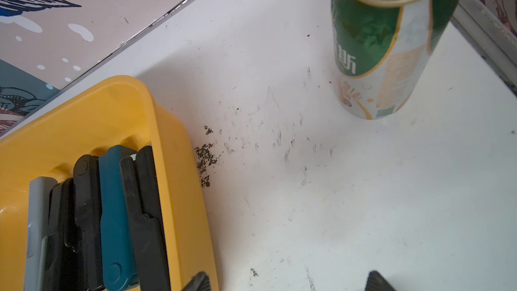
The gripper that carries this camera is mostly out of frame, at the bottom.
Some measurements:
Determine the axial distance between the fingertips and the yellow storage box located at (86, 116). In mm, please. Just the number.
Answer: 147
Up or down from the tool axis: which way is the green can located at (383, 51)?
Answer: up
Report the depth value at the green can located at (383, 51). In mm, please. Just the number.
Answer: 113
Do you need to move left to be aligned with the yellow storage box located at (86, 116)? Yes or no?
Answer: yes
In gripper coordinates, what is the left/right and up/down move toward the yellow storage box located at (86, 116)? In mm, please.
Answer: 208 to the left, then 30 up
